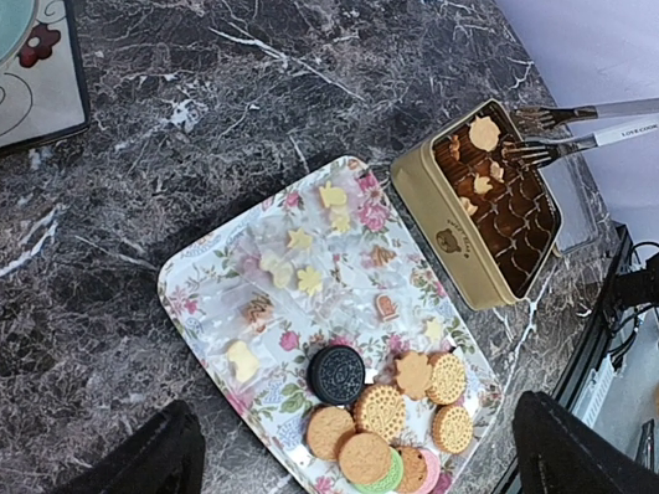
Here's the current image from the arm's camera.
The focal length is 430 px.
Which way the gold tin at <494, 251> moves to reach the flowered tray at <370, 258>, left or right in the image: left.
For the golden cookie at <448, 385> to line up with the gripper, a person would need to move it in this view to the left.
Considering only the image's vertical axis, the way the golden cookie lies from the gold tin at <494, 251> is down.
